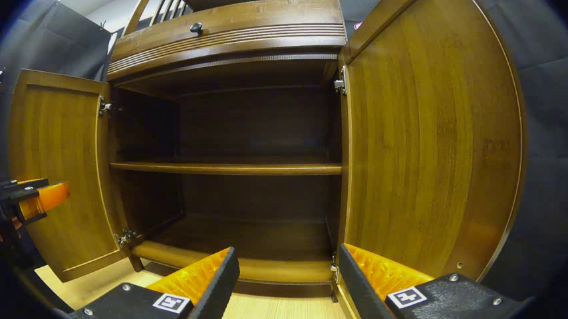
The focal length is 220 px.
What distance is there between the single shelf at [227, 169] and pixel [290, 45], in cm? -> ~26.2 cm
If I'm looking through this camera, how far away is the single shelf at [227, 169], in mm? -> ~357 mm
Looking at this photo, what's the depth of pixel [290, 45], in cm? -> ~30.5 cm
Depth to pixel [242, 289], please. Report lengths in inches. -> ~18.3 in
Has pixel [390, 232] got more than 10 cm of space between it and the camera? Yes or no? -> yes
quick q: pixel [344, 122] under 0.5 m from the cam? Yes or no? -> yes
